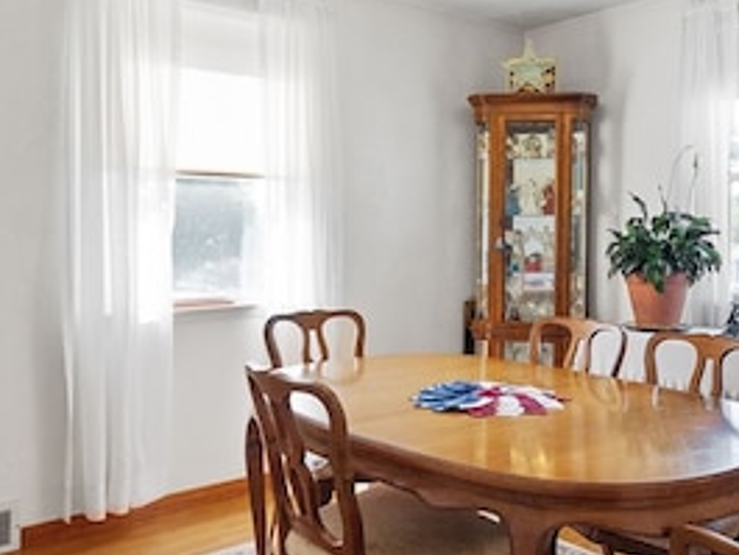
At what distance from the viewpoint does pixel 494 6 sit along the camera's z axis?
427 cm

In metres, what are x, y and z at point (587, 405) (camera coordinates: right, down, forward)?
(0.64, 0.37, 2.20)

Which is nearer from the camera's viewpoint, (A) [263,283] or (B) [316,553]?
(B) [316,553]

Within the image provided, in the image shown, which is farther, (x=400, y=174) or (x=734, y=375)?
(x=400, y=174)

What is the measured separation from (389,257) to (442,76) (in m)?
1.11

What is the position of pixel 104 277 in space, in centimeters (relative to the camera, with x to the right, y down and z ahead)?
(-107, -1, 335)

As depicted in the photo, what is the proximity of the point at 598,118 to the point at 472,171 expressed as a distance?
0.80 m

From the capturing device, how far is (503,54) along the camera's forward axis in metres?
4.65

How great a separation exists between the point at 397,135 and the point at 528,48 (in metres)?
1.07

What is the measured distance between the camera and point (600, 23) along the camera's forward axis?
4258mm

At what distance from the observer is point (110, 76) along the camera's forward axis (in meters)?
3.33

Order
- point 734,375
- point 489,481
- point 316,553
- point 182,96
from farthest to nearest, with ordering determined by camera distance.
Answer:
point 182,96 → point 734,375 → point 316,553 → point 489,481

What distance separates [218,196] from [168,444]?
1161 mm

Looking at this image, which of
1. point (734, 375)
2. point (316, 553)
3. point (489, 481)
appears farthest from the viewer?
point (734, 375)

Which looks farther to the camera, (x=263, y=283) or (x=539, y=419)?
(x=263, y=283)

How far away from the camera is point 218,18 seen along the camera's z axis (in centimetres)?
367

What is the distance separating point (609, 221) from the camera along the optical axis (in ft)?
14.0

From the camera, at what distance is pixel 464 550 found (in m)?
2.00

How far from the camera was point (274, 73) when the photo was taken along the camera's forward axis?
374 cm

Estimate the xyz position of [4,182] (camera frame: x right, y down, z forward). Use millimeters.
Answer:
(-1417, -387, 3228)

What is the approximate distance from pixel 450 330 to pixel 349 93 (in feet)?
4.89

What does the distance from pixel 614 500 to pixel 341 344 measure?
261 cm

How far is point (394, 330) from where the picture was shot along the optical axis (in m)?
4.31
